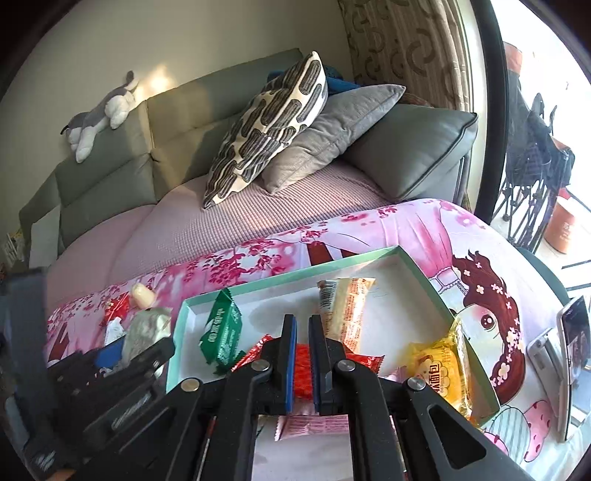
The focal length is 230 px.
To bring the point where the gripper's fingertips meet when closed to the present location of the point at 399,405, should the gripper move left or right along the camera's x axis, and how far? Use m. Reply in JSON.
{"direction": "right", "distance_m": 0.034}

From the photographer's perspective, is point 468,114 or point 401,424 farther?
point 468,114

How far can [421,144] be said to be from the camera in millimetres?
377

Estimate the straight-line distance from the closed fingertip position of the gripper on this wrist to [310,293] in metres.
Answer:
0.145

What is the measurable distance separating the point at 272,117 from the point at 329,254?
11.48 inches

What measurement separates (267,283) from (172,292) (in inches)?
6.95

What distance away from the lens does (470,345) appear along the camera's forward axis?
0.154m

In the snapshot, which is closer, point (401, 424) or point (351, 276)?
point (401, 424)

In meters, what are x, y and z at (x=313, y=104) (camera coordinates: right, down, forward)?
(0.027, -0.313, 0.376)

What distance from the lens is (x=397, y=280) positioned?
0.261 metres

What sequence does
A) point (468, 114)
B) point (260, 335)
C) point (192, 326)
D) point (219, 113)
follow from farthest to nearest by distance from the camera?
point (219, 113)
point (468, 114)
point (192, 326)
point (260, 335)

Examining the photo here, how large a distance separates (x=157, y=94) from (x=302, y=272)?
1190mm

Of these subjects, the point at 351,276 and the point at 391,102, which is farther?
the point at 391,102

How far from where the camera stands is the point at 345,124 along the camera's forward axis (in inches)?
16.98

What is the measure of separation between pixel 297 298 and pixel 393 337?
4.75 inches

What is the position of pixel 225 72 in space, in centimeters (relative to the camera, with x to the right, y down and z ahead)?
(-32.7, -83.2, 70.4)

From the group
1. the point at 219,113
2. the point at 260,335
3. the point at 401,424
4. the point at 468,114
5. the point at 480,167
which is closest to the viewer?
the point at 401,424

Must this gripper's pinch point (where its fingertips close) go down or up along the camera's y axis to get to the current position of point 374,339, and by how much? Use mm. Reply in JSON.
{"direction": "down", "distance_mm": 43}

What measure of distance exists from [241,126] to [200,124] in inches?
21.53

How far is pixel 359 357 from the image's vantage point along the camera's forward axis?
0.172 meters

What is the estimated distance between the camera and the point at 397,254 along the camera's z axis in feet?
0.901

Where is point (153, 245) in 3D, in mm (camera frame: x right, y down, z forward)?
(-345, -35, 453)

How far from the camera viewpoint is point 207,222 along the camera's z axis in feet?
1.501

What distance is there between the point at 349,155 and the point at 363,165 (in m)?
0.058

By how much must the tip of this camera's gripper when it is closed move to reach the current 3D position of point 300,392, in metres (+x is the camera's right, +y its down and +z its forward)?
(0.000, 0.062, 0.021)

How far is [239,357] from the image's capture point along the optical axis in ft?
0.688

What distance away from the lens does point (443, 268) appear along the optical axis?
259 mm
